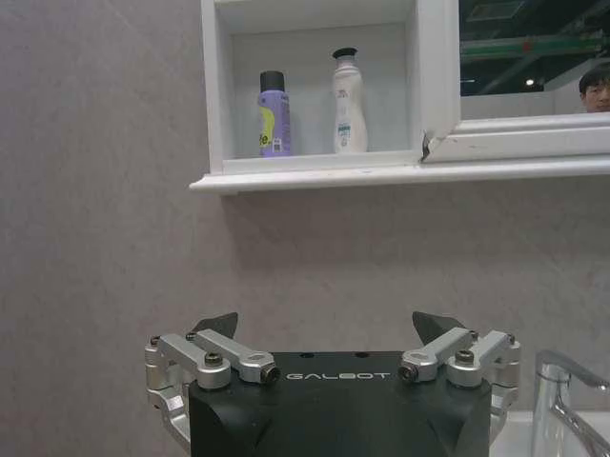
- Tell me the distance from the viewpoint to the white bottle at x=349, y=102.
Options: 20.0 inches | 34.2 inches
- 20.0 inches
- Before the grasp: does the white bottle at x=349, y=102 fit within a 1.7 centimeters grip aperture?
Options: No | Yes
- No
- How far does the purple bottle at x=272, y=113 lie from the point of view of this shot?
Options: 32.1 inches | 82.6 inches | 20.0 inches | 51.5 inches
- 20.0 inches
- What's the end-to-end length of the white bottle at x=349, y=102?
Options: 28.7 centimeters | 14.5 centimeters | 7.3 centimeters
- 14.5 centimeters
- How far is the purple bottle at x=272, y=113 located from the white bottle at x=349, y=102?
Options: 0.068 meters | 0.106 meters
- 0.106 meters
